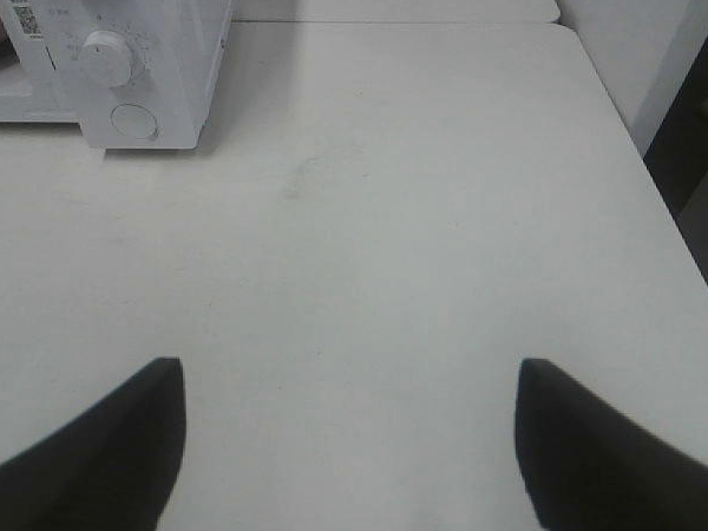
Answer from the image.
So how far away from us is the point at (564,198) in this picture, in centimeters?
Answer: Roughly 50.5 cm.
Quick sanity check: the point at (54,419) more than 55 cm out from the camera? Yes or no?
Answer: No.
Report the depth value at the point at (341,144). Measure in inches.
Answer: Roughly 21.4 in.
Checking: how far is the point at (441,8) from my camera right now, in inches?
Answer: Roughly 27.6 in.
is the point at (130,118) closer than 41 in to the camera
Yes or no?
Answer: Yes.
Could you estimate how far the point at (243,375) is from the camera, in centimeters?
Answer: Roughly 39.3 cm.
